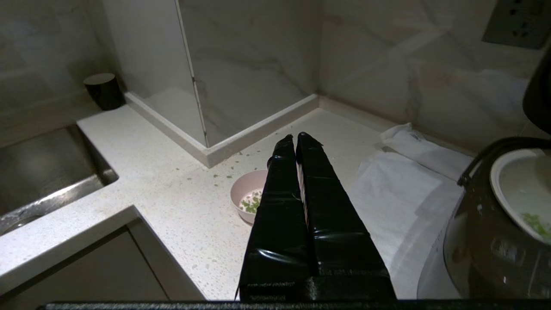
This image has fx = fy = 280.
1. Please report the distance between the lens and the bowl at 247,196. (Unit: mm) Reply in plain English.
The image puts the bowl at 247,196 at a depth of 584 millimeters.
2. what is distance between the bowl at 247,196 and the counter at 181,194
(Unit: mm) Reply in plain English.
The 3D distance between the bowl at 247,196 and the counter at 181,194 comes to 145 millimeters.
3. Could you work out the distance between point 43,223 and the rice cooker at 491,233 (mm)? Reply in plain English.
Straight-line distance, point 43,223 to the rice cooker at 491,233: 719 millimeters.
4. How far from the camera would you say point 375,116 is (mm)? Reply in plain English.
Along the camera's viewing axis, point 375,116 is 766 millimeters out.
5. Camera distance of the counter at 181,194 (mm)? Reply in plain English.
The counter at 181,194 has a depth from the camera of 597 millimeters.
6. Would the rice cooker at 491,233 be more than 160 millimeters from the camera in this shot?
Yes.
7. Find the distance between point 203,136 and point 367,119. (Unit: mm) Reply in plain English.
The real-world distance between point 203,136 and point 367,119 is approximately 452 millimeters.
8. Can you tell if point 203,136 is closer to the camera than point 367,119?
Yes.
